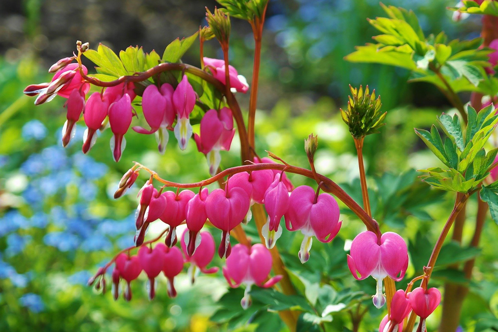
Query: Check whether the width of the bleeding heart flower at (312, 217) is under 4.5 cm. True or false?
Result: true
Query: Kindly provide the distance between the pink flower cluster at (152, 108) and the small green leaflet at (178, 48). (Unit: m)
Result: 0.028 m
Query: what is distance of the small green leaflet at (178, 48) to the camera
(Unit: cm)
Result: 27.4 cm
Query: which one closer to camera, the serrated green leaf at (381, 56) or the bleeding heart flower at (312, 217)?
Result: the bleeding heart flower
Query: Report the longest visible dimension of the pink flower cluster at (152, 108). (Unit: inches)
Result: 3.0 in
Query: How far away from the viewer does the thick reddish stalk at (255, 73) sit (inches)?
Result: 11.4 in
